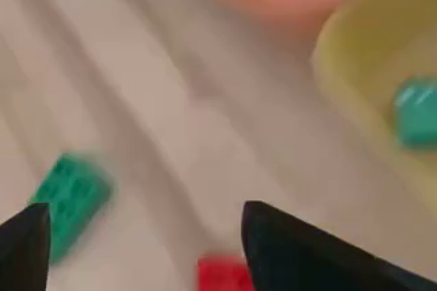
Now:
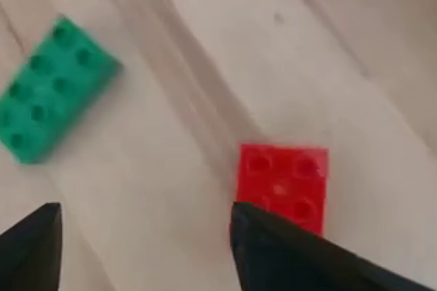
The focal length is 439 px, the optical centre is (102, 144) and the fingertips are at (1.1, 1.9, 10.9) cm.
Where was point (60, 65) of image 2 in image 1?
[62, 191]
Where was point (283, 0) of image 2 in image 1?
[228, 135]
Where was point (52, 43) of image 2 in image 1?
[55, 174]
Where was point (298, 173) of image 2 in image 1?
[242, 286]
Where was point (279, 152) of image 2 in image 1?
[225, 268]
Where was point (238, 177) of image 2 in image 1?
[195, 288]
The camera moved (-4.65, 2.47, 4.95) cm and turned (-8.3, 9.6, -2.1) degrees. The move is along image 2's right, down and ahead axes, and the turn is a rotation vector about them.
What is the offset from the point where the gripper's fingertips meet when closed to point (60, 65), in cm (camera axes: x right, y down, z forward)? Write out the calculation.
Same point in image 1: (62, 191)
Lens distortion: small
Without the rotation = (62, 191) rotated by (8.3, -9.6, 2.1) degrees = (-14, 125)
Disparity in x = -14 - 60 = -74 px
Pixels from centre = -14 - 102 = -116 px
Depth = (focal length * move right - pixels from centre * move ahead) / disparity = (439 * (-4.65) - (-116) * 4.95) / (-74) = (-2041.35 - (-574.2)) / (-74) = -1467.15 / (-74) = 19.8 cm
Right of the camera = (x - centre x) * depth / focal length = (60 - 102) * 19.8 / 439 = -1.9 cm
Down from the camera = (y - centre y) * depth / focal length = (65 - 144) * 19.8 / 439 = -3.6 cm
Offset = (right, down, depth) - fingertips = (-1.9, -3.6, 19.8) - (1.1, 1.9, 10.9) = (-3.0, -5.5, 8.9) cm
Between the fingers? no
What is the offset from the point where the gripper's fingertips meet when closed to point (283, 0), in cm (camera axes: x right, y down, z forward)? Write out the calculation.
Same point in image 1: (228, 135)
Lens distortion: small
Without the rotation = (228, 135) rotated by (8.3, -9.6, 2.1) degrees = (154, 75)
Disparity in x = 154 - 283 = -129 px
Pixels from centre = 154 - 102 = 52 px
Depth = (focal length * move right - pixels from centre * move ahead) / disparity = (439 * (-4.65) - 52 * 4.95) / (-129) = (-2041.35 - 257.4) / (-129) = -2298.75 / (-129) = 17.8 cm
Right of the camera = (x - centre x) * depth / focal length = (283 - 102) * 17.8 / 439 = 7.3 cm
Down from the camera = (y - centre y) * depth / focal length = (0 - 144) * 17.8 / 439 = -5.8 cm
Offset = (right, down, depth) - fingertips = (7.3, -5.8, 17.8) - (1.1, 1.9, 10.9) = (6.2, -7.7, 6.9) cm
Between the fingers? no
